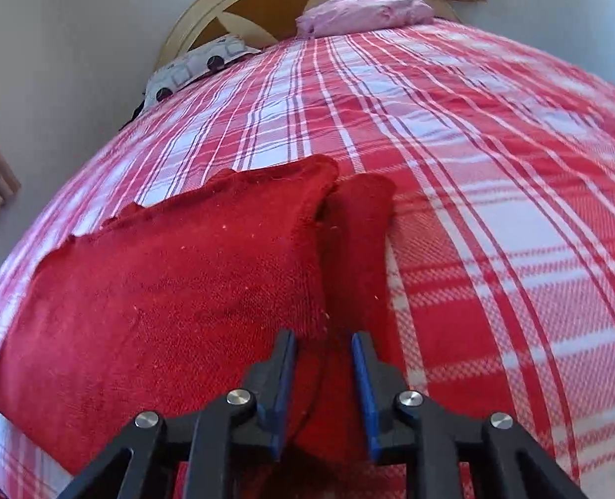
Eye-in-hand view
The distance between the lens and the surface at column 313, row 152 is 11 inches.
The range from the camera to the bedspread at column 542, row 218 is 5 inches.
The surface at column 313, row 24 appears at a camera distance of 38 inches.
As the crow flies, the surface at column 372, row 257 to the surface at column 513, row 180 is 5 inches.
